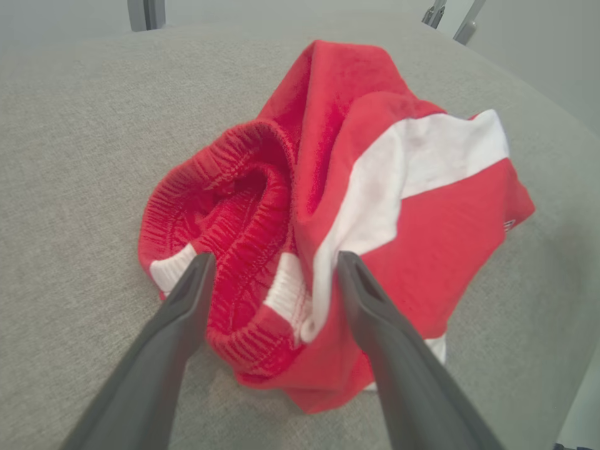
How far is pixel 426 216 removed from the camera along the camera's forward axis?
15.5 centimetres

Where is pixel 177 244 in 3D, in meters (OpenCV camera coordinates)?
(-0.055, 0.009, 0.134)

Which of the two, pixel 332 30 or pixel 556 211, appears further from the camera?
pixel 332 30

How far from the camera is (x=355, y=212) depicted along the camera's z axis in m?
0.116

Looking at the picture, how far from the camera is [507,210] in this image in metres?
0.188

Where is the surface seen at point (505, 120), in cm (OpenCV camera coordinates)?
(23.7, -12.1, 36.7)

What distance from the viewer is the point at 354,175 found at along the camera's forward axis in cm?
12.2

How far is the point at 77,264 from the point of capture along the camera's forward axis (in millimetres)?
138

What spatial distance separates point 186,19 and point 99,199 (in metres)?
0.596

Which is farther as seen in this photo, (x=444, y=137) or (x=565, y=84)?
(x=565, y=84)

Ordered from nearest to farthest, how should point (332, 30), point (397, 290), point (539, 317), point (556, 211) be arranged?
point (397, 290)
point (539, 317)
point (556, 211)
point (332, 30)

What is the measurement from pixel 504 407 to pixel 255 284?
0.161 m

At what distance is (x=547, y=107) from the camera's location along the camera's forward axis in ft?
1.440

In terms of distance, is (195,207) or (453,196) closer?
(195,207)

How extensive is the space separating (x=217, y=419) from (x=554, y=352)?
0.214 meters

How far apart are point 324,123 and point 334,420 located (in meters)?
0.134

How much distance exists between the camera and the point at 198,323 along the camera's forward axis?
8.2cm

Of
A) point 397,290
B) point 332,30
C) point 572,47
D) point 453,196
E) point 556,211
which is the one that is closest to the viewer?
point 397,290

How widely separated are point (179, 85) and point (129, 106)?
0.155 ft

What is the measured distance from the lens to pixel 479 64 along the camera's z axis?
479 millimetres

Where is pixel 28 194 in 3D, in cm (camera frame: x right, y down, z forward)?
(-14.5, -1.7, 15.2)

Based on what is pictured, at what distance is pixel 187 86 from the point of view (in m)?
0.245

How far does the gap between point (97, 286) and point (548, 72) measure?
43.53 inches
